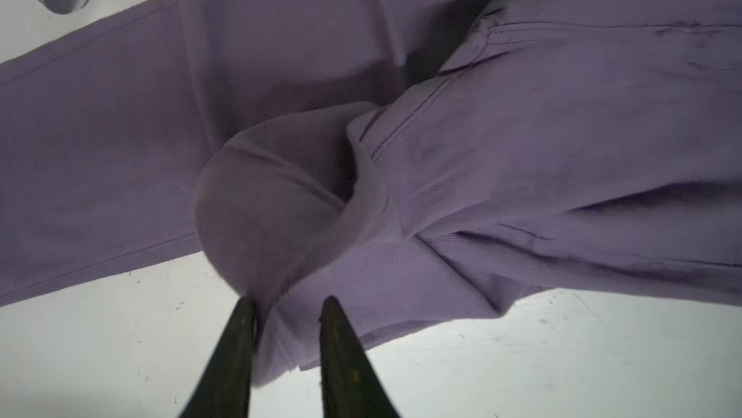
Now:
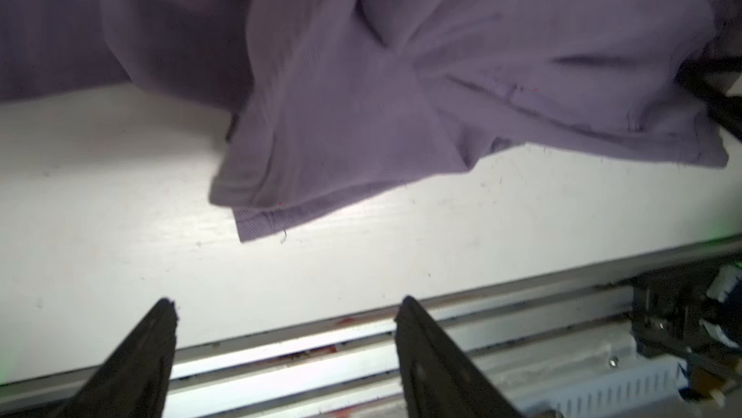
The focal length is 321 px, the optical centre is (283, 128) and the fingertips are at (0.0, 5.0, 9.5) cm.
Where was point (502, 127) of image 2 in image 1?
[530, 275]
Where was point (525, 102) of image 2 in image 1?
[553, 249]
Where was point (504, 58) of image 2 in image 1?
[508, 216]
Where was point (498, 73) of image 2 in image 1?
[512, 224]
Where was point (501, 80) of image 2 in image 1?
[519, 229]
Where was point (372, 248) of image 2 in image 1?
[426, 381]
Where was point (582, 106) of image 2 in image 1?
[633, 247]
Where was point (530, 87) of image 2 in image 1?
[550, 237]
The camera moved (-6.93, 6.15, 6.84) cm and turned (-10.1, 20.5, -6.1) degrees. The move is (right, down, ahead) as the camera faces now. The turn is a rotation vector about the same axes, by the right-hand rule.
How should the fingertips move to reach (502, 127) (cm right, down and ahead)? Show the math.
In image 1: (530, 275)
Lens distortion: small
Without the rotation = (530, 275) rotated by (10.1, -20.5, 6.1) degrees = (363, 208)
Disparity in x = 363 - 502 = -139 px
Pixels from centre = 363 - 283 = 80 px
Depth = (focal length * move right - pixels from centre * move ahead) / disparity = (321 * (-6.93) - 80 * 6.84) / (-139) = (-2224.53 - 547.2) / (-139) = -2771.73 / (-139) = 19.9 cm
Right of the camera = (x - centre x) * depth / focal length = (502 - 283) * 19.9 / 321 = 13.6 cm
Down from the camera = (y - centre y) * depth / focal length = (127 - 128) * 19.9 / 321 = -0.1 cm
From the fingertips = (right, down, depth) - fingertips = (13.6, -0.1, 19.9) - (0.0, 5.0, 9.5) = (13.6, -5.1, 10.4) cm
If I closed now, would that point be between the fingertips? no
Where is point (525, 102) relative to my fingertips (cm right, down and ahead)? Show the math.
In image 1: (553, 249)
Lens distortion: small
Without the rotation = (553, 249) rotated by (10.1, -20.5, 6.1) degrees = (382, 188)
Disparity in x = 382 - 525 = -143 px
Pixels from centre = 382 - 283 = 99 px
Depth = (focal length * move right - pixels from centre * move ahead) / disparity = (321 * (-6.93) - 99 * 6.84) / (-143) = (-2224.53 - 677.16) / (-143) = -2901.69 / (-143) = 20.3 cm
Right of the camera = (x - centre x) * depth / focal length = (525 - 283) * 20.3 / 321 = 15.3 cm
Down from the camera = (y - centre y) * depth / focal length = (102 - 128) * 20.3 / 321 = -1.6 cm
From the fingertips = (right, down, depth) - fingertips = (15.3, -1.6, 20.3) - (0.0, 5.0, 9.5) = (15.3, -6.6, 10.8) cm
If I closed now, would that point be between the fingertips? no
